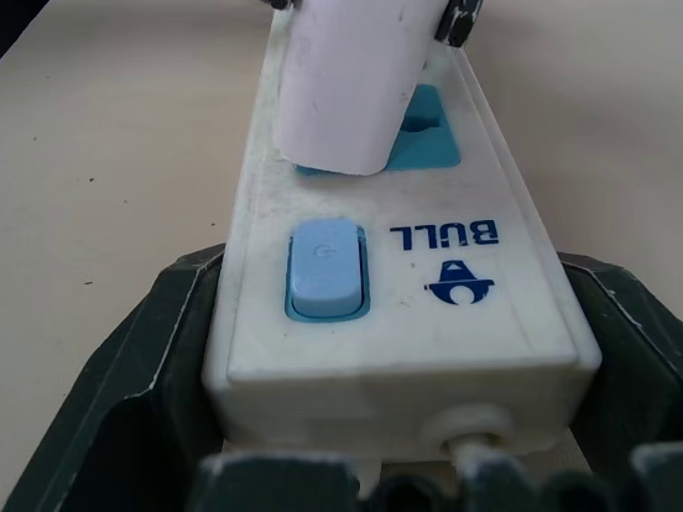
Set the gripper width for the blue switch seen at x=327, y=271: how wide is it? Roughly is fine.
1 cm
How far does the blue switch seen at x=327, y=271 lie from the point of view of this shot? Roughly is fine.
7 cm
